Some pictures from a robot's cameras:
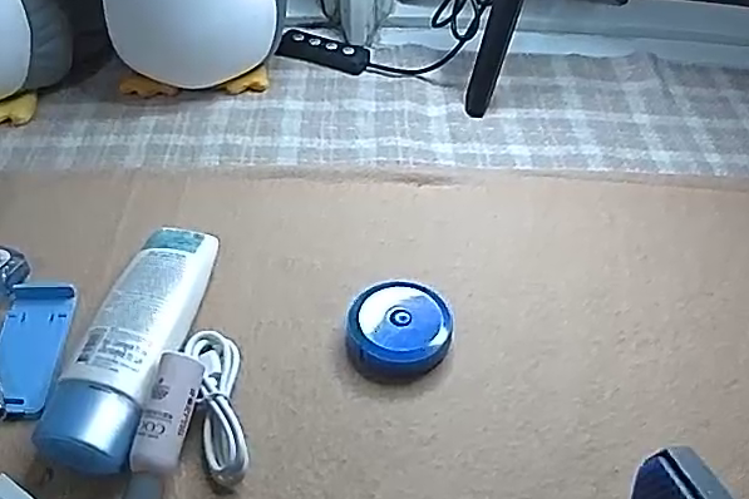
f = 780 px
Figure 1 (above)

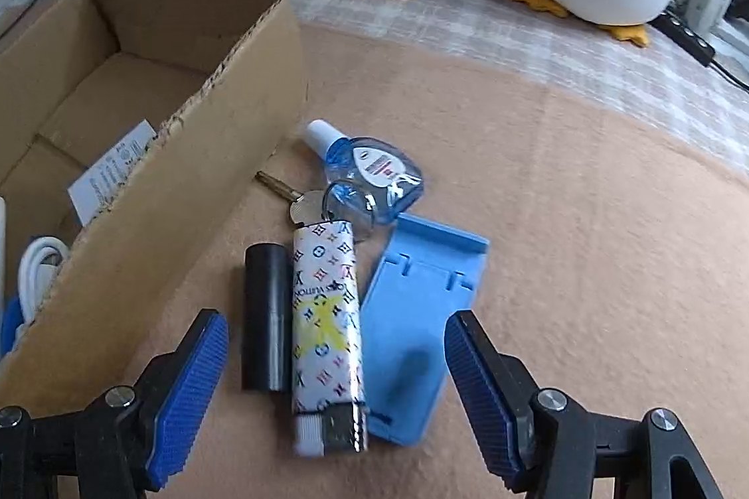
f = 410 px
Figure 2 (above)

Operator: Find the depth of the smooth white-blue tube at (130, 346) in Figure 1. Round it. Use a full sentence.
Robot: From where the picture was taken, the smooth white-blue tube at (130, 346) in Figure 1 is about 34 cm away.
